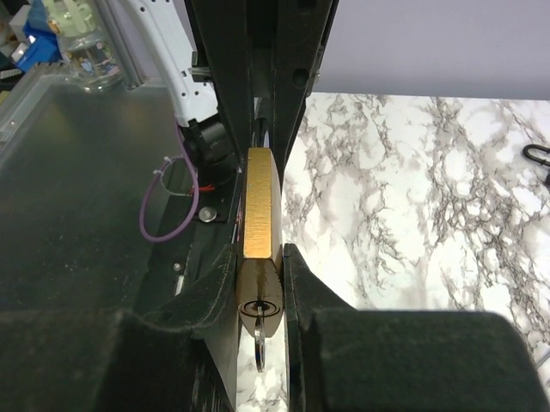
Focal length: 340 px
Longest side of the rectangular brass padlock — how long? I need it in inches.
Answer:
~2.4 inches
